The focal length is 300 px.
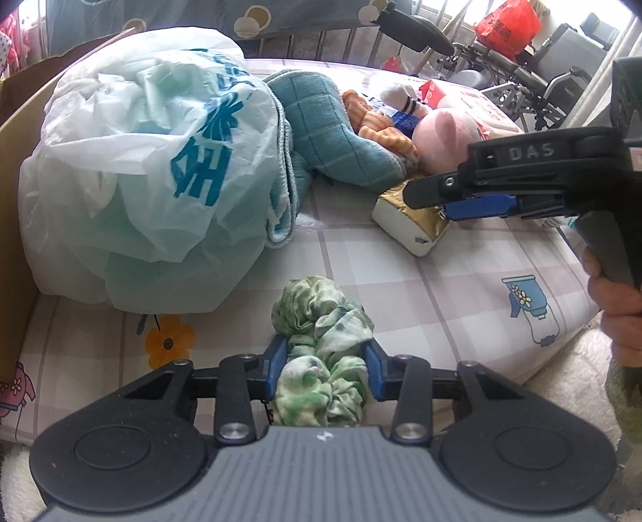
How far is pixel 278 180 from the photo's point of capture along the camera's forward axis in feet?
0.48

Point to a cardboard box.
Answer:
(16,161)

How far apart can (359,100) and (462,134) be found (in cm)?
9.9

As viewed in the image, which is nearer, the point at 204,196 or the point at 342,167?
the point at 204,196

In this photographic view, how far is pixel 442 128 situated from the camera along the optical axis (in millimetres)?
219

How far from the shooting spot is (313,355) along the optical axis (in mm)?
136

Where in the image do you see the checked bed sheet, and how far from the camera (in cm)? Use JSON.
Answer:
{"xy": [441, 289], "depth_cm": 21.7}

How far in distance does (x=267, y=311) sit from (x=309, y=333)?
4.7cm

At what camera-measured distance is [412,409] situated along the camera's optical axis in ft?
0.23

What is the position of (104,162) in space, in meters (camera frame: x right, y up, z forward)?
(-0.081, 0.042, 0.085)

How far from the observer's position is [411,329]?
0.636 feet

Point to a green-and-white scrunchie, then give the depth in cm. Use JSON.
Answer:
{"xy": [321, 333], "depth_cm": 13.9}

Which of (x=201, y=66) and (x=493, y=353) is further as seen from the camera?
(x=493, y=353)

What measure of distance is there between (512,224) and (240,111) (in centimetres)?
30.0

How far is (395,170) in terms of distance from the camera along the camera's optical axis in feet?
0.76

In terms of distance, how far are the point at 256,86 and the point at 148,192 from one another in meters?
0.08

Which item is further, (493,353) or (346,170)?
(346,170)

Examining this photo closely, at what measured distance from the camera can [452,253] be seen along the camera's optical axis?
23.9 centimetres

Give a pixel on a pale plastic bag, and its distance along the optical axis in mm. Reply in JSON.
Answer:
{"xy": [145, 181], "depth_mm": 96}

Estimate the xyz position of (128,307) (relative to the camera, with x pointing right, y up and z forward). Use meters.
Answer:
(-0.116, -0.020, 0.153)

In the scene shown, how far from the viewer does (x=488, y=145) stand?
0.360ft
